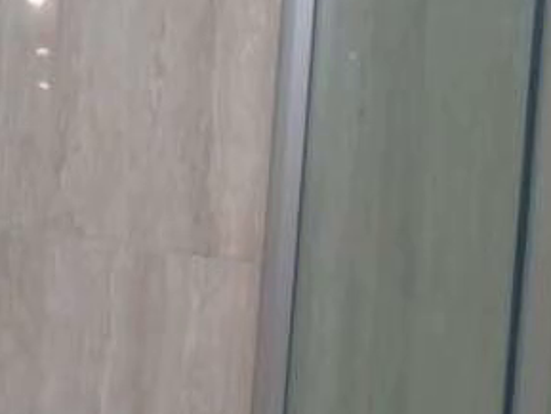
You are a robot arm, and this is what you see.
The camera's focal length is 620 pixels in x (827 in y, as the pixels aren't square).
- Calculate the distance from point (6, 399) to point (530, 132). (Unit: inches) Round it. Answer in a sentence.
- In the real scene, point (6, 399) and point (530, 132) are separated by 22 inches, point to point.
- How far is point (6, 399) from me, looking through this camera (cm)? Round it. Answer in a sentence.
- Point (6, 399) lies at roughly 65 centimeters from the camera.
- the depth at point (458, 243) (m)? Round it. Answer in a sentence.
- From where the picture was taken, point (458, 243) is about 0.49 meters away.
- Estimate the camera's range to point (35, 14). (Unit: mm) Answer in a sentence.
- Measured from the camera, point (35, 14) is 693 millimeters away.
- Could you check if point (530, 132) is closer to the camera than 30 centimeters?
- nope
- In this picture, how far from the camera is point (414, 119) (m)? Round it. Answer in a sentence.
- In this image, the depth of point (414, 119) is roughly 0.57 meters.
